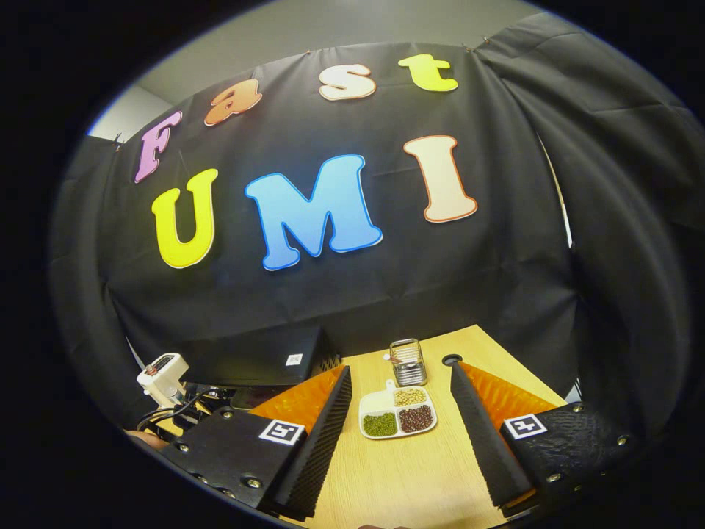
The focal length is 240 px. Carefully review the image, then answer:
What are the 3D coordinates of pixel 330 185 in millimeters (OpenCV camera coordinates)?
(-63, -235, 592)

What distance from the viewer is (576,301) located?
510 millimetres

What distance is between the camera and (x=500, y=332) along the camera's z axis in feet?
2.127

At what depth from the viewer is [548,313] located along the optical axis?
55.7cm

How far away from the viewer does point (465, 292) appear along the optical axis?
0.645 m

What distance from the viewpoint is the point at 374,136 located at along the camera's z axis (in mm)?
579

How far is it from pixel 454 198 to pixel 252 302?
66.4 centimetres

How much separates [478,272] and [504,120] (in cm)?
60.5

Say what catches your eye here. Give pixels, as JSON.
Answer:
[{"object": "table", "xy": [401, 477]}]

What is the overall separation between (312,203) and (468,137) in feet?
1.741

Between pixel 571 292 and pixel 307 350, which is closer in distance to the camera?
pixel 307 350

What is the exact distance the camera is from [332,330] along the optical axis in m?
0.655

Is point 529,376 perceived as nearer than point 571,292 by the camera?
Yes

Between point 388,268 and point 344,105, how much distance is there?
0.585 m

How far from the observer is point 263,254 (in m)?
0.612

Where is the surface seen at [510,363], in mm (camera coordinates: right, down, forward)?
(381, 283, 438)

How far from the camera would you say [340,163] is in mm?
585

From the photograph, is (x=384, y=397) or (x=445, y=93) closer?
(x=384, y=397)
